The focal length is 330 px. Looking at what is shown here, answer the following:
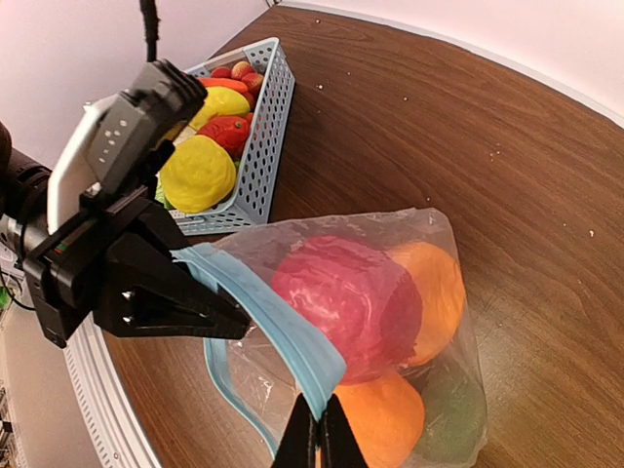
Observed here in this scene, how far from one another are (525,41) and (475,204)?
25.8 centimetres

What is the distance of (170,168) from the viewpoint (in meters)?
0.285

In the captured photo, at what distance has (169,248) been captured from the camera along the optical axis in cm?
15.1

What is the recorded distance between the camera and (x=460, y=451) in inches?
8.77

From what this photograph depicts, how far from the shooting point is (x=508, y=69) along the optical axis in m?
0.363

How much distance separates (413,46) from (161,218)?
0.460m

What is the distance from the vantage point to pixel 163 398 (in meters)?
0.357

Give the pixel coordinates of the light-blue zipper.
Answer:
(284,332)

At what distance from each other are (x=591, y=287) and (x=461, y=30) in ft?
1.311

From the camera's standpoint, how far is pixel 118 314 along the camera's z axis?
0.479ft

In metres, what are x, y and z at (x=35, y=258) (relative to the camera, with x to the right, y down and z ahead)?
(-0.117, 0.011, 0.103)

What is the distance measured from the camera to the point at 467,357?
260mm

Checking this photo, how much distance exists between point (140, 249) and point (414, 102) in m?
0.375

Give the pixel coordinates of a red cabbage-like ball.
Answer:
(346, 303)

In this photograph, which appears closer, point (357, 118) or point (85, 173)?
point (85, 173)

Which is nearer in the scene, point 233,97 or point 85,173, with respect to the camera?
point 85,173

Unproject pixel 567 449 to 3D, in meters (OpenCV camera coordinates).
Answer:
(0.222, 0.193, 0.188)

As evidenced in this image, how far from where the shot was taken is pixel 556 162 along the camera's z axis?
0.965ft

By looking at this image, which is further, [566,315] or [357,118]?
[357,118]
